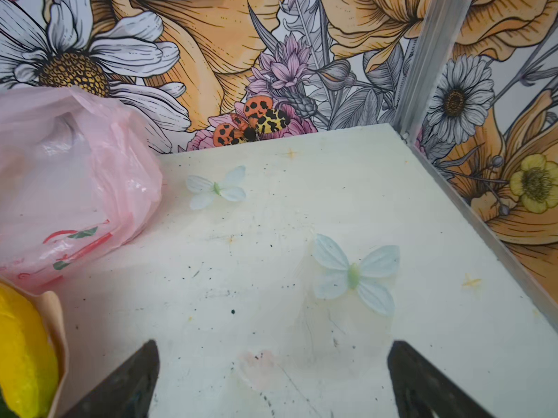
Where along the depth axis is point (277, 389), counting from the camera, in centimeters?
20.2 cm.
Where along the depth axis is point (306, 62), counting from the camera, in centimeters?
40.1 cm.
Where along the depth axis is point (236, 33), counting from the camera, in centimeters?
35.8 cm.
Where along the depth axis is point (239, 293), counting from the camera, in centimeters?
26.2 cm.
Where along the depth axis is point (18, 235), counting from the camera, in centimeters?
34.3 cm.
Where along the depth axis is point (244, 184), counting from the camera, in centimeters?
38.1 cm.
